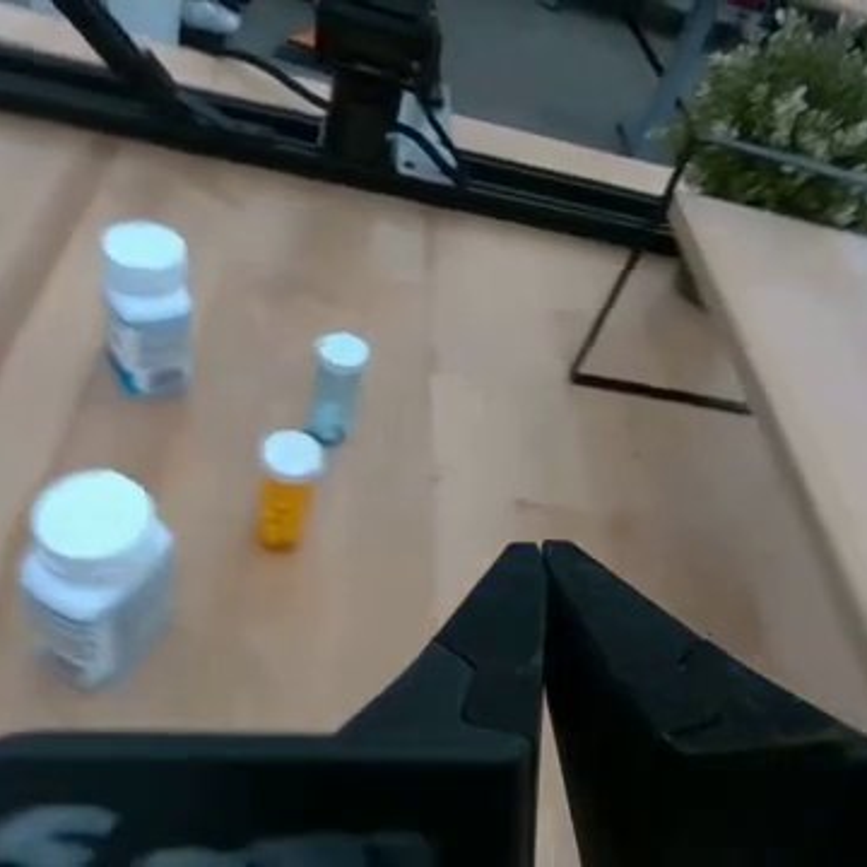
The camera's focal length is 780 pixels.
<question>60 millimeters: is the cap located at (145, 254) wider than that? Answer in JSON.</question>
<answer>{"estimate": false}</answer>
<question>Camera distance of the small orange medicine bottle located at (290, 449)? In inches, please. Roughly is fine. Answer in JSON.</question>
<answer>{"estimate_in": 14}</answer>
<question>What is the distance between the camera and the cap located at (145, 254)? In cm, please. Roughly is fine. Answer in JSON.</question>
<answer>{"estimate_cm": 38}</answer>
